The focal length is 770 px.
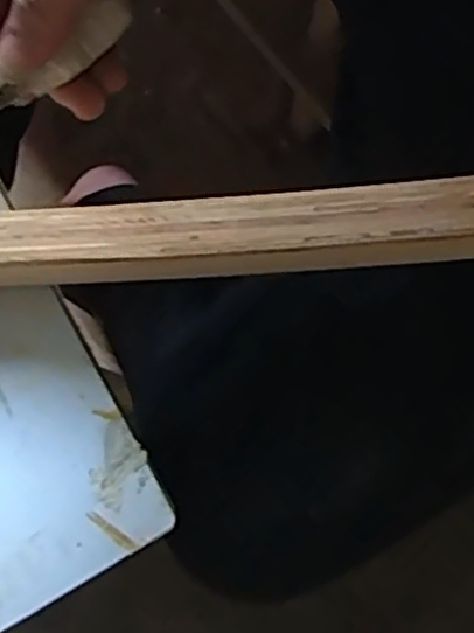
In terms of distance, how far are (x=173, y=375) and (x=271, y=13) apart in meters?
0.557

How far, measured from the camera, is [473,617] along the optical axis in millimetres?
1114

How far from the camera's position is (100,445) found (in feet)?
1.177

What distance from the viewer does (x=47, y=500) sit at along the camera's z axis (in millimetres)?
356

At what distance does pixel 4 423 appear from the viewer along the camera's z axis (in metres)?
0.359

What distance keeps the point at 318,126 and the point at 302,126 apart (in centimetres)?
2.2

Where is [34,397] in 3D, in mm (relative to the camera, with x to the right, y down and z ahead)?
(-92, 37, 360)

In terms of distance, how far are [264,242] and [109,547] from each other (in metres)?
0.155

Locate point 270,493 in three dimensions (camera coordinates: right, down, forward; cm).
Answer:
(1.6, 8.5, 37.8)

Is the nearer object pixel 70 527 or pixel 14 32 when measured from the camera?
pixel 14 32

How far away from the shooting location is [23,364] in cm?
36.3

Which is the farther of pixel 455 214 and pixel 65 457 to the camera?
pixel 65 457

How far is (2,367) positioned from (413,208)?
0.200m

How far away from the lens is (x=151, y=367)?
1.521 ft

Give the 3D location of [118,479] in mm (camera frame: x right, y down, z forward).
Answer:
(-53, 73, 357)

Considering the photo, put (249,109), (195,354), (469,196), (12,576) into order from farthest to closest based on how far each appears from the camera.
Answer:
(249,109), (195,354), (12,576), (469,196)

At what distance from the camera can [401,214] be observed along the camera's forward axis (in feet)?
0.991

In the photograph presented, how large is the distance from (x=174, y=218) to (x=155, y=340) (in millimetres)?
170

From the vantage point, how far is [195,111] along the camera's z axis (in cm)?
114.2

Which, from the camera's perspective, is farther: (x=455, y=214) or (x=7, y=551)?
(x=7, y=551)

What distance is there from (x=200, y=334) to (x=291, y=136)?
0.797 meters

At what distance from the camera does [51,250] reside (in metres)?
0.324

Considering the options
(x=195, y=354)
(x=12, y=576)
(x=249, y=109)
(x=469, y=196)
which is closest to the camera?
(x=469, y=196)
